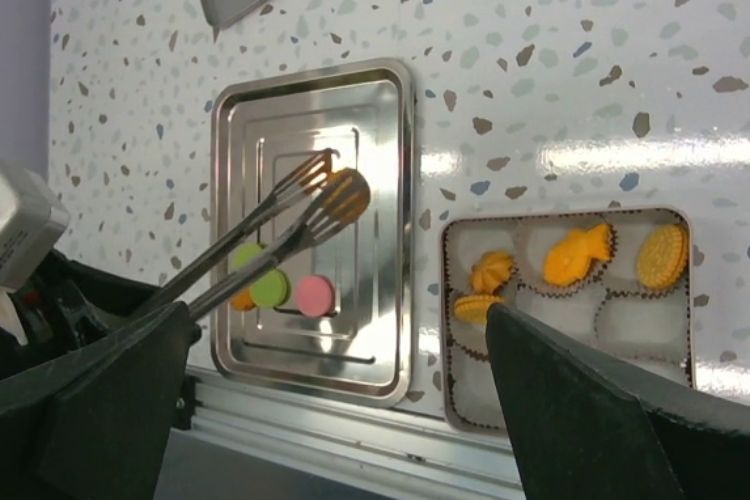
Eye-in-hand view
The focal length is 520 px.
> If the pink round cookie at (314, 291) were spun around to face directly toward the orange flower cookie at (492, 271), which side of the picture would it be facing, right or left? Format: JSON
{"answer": "right"}
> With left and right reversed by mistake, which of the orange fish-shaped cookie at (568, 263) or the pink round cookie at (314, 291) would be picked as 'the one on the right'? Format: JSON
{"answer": "the pink round cookie"}
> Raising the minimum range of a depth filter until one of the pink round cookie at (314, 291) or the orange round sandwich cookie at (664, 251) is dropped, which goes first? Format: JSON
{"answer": "the orange round sandwich cookie"}
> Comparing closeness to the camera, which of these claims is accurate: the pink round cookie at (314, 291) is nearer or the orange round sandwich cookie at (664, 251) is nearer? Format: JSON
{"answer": "the orange round sandwich cookie is nearer"}
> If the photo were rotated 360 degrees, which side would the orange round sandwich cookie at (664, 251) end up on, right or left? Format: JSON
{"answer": "right"}
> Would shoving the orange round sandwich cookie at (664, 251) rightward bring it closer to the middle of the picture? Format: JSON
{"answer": "no"}
